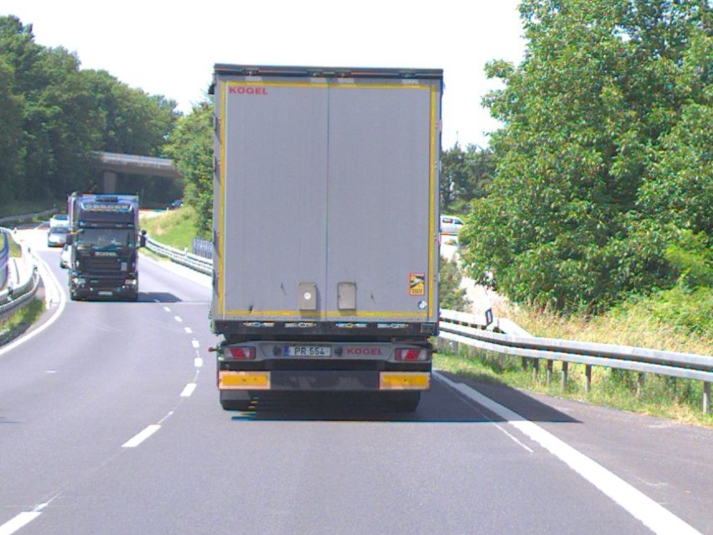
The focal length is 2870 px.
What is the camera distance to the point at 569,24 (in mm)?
76953

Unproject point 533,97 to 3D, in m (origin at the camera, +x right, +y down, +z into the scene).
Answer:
(4.88, -4.67, 79.42)

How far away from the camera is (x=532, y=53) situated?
79.3 meters

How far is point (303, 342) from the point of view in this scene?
32428mm

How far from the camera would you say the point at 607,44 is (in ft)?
249

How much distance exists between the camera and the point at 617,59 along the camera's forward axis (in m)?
75.8

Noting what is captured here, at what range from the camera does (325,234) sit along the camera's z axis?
31572 millimetres

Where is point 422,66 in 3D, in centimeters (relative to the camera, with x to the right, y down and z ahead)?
(73, -219, 3158)

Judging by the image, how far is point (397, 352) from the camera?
3274 centimetres

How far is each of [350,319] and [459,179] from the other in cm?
400

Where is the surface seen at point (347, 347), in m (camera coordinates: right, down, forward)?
(-0.11, 0.95, 34.46)

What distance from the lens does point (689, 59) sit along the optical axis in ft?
251

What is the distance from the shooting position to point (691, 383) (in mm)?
36268
